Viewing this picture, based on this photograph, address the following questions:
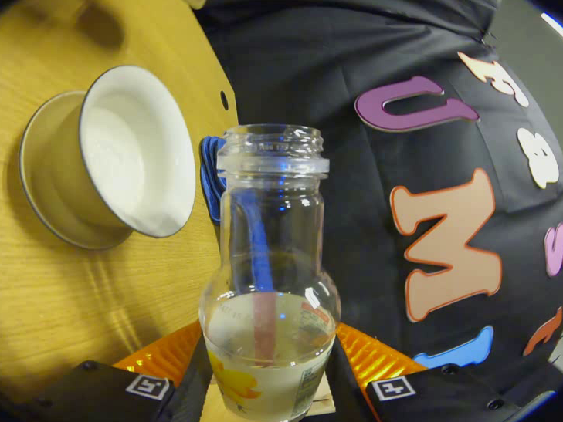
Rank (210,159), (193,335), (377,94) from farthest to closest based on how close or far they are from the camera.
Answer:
(377,94)
(210,159)
(193,335)

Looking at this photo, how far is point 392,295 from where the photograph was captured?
1.614 ft

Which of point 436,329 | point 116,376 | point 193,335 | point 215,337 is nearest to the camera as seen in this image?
point 116,376

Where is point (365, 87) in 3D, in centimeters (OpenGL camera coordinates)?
(24.2, 39.8, -59.9)

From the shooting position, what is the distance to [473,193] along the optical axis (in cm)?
49.8

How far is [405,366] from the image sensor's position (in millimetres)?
79

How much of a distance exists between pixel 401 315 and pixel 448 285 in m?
0.138

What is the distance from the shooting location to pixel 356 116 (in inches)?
23.13

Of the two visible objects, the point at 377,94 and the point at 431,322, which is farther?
the point at 377,94

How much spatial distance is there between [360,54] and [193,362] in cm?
89.2

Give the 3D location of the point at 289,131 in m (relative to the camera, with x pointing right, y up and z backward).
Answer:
(0.003, 0.031, -0.082)

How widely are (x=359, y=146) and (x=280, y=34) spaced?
0.541 metres

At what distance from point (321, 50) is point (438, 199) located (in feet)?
2.048

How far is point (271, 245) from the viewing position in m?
0.089

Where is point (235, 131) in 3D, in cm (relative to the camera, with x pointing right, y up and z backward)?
(-1.6, 3.2, -8.4)

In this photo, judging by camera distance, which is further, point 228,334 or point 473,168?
point 473,168

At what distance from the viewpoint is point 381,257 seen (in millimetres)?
515

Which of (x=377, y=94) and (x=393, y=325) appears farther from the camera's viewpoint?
(x=377, y=94)

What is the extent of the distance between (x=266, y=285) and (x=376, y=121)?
61.6 centimetres

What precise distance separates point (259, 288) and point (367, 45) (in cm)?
90.4

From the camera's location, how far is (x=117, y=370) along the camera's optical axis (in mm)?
61

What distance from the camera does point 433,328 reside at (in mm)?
454

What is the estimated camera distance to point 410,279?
0.491 meters
